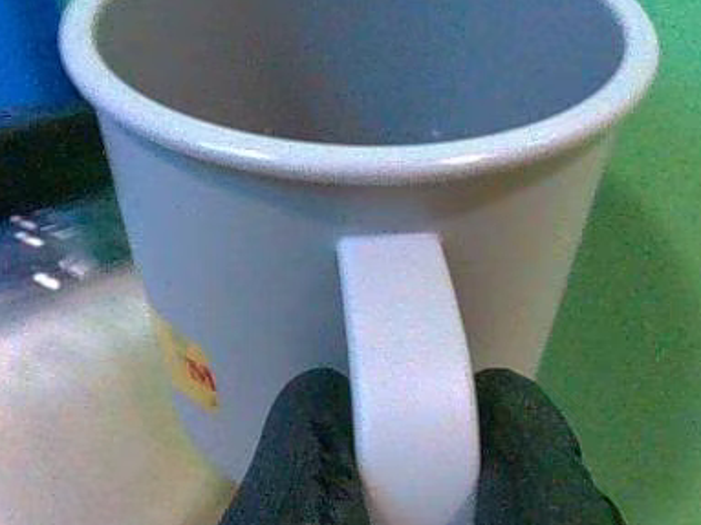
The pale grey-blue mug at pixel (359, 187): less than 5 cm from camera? no
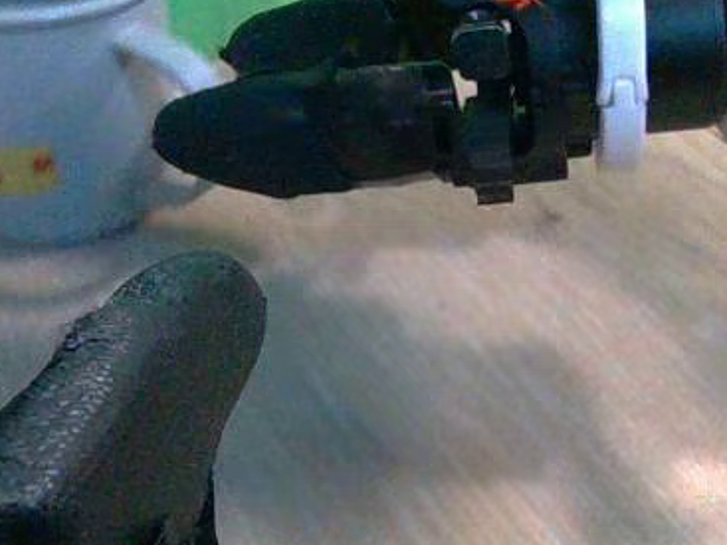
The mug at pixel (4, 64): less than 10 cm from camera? no
